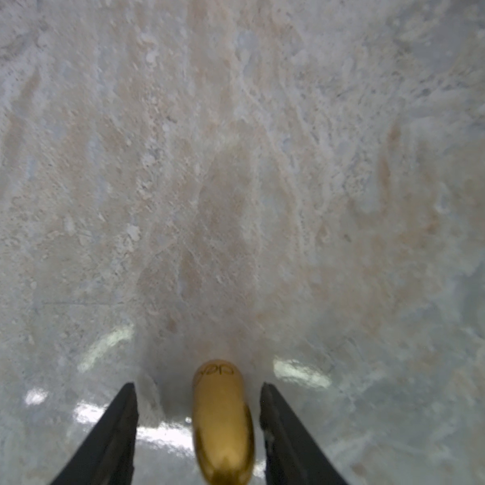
(1) Is the cap seen at (x=222, y=420) positioned less than 1 cm from the arm's fingertips? True or false?
Solution: false
